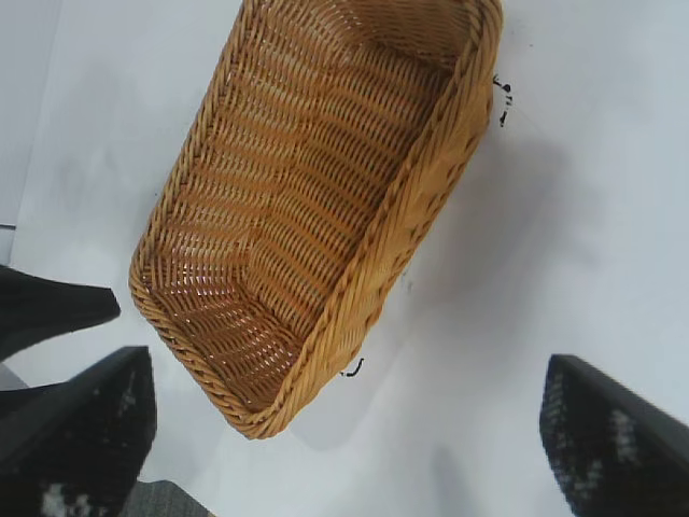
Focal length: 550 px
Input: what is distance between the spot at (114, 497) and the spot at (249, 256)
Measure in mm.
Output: 336 mm
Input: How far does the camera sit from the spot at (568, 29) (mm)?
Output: 327 mm
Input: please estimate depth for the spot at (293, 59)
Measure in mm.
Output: 391 mm
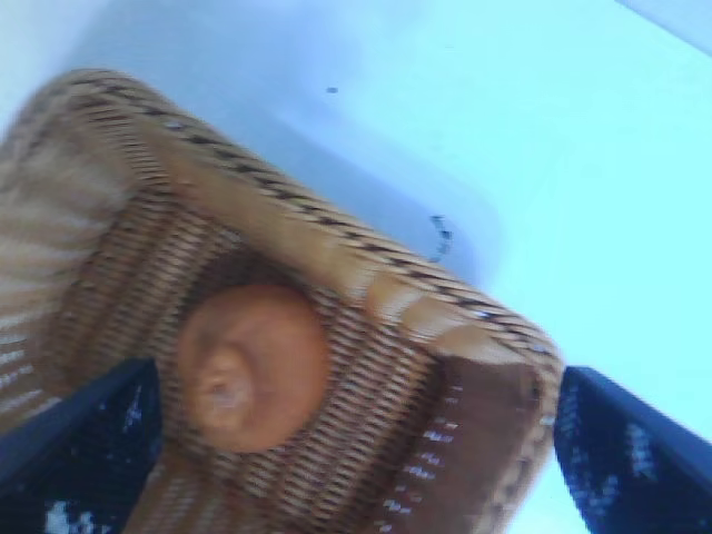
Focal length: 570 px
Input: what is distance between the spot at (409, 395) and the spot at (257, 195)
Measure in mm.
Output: 147 mm
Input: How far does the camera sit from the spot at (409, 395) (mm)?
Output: 324 mm
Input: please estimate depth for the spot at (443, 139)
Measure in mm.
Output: 338 mm
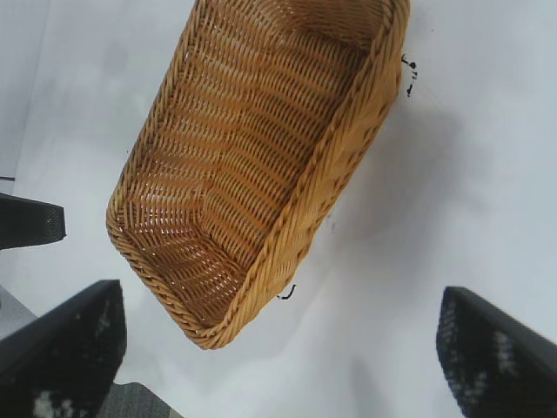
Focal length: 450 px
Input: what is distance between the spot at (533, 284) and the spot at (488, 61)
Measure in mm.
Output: 152 mm
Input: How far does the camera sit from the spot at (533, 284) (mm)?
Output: 280 mm
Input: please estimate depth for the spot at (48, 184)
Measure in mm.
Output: 617 mm
